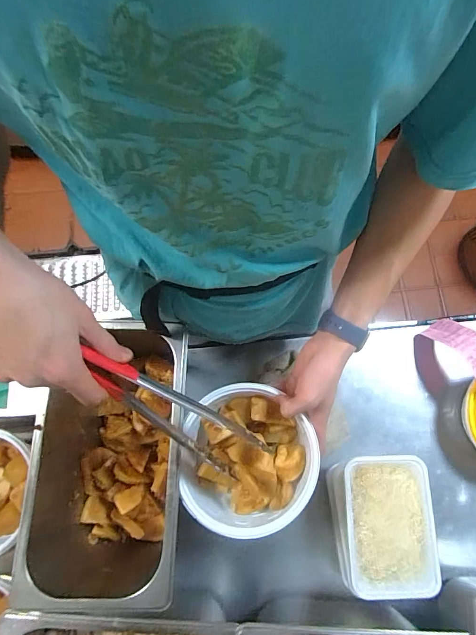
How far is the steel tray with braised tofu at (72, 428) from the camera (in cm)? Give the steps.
Edge pixels: (114, 331), (94, 613)
Physical size ≈ 37.3 cm
Size in pixels = √((114 - 94)² + (613 - 331)²) = 283 px
Focal length ≈ 360 px
Depth = focal length × physical size / size in pixels = 360 × 37.3 / 283 = 47.4 cm
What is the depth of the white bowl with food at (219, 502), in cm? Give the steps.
Edge pixels: (249, 382), (249, 540)
Physical size ≈ 19.6 cm
Size in pixels = 540 - 382 = 158 px
Depth = focal length × physical size / size in pixels = 360 × 19.6 / 158 = 44.7 cm
